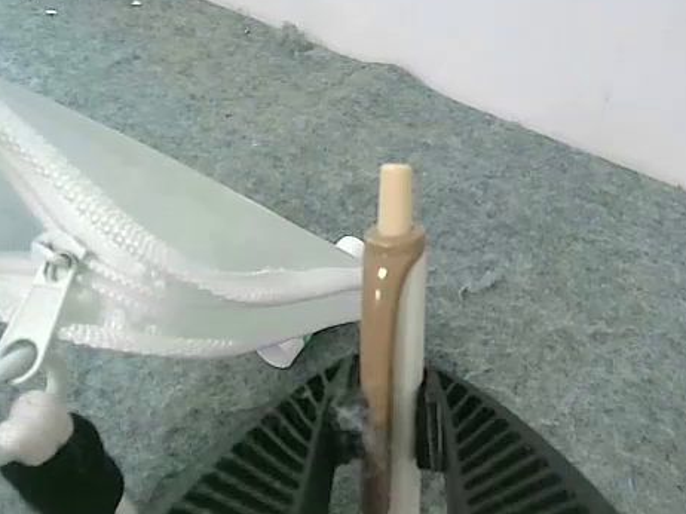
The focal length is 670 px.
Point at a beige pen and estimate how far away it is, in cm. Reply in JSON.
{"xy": [395, 244], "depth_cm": 10.9}
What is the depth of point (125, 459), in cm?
27.1
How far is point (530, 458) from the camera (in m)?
0.098
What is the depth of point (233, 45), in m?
0.506
